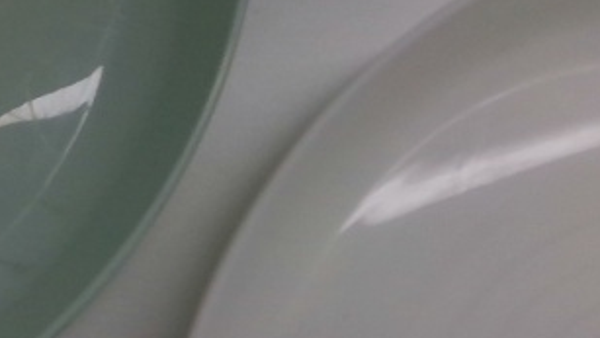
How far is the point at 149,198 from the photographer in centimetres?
14.0

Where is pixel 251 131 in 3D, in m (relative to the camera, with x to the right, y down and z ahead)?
(-0.008, -0.006, 0.146)

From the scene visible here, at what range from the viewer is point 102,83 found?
14.2 centimetres

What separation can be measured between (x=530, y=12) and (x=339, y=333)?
6.2 cm

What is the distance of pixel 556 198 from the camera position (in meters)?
0.15

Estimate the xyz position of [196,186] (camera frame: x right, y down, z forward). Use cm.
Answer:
(-1.7, 0.3, 14.4)

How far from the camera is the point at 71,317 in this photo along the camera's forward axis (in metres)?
0.14

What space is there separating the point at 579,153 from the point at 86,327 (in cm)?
8.7

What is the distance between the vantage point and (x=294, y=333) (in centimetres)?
14.0

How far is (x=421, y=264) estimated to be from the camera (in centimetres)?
14.5

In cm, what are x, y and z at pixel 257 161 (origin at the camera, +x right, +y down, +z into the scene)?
(-0.7, -0.1, 14.6)

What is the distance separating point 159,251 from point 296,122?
1.22 inches

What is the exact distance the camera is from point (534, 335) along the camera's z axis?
148 millimetres

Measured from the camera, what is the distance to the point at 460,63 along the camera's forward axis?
150mm

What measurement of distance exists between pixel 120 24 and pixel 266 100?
27 mm

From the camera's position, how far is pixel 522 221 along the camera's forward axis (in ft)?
0.49

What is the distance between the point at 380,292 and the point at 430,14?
0.05 m
